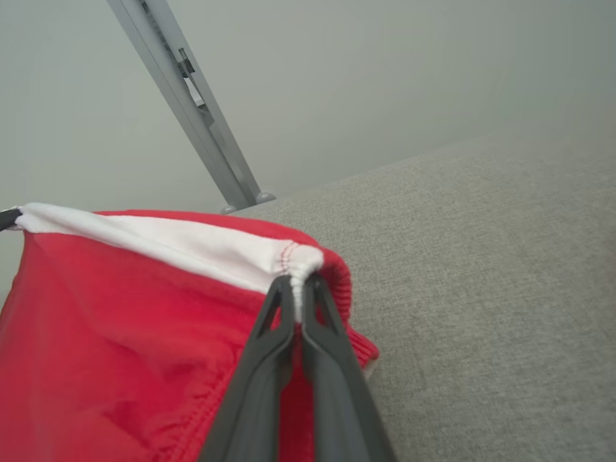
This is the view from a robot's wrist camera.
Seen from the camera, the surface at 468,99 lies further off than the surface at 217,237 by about 400 mm.
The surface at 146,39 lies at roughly 521 mm from the camera.
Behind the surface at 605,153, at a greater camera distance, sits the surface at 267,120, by 361 mm.
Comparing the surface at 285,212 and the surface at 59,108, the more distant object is the surface at 59,108.
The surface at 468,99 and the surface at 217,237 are 531 mm apart.
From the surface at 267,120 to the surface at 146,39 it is 214 mm.
